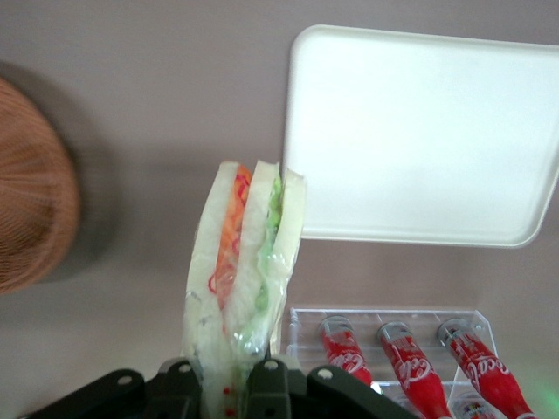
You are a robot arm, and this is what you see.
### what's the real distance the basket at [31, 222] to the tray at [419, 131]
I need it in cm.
51.9cm

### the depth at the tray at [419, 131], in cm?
44.2cm

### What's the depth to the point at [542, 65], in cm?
42.2cm

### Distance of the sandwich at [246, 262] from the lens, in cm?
13.8cm

